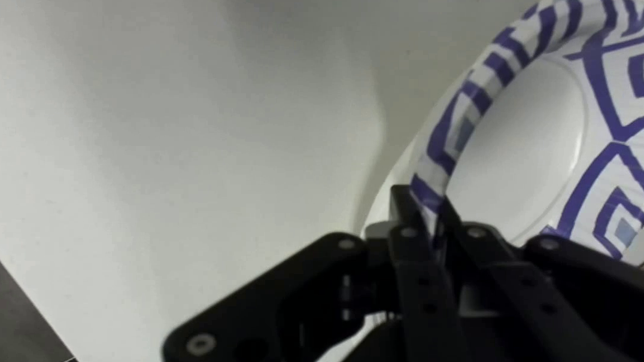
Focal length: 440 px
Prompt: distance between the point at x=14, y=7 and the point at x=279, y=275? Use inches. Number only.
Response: 4.4

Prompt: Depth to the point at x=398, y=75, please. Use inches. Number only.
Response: 7.8

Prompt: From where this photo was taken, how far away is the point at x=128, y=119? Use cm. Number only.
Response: 15.7

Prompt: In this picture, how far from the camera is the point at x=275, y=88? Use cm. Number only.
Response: 17.6

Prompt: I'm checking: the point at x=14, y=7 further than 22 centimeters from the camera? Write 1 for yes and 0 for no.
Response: 0

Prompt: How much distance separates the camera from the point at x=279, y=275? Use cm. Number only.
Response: 10.7

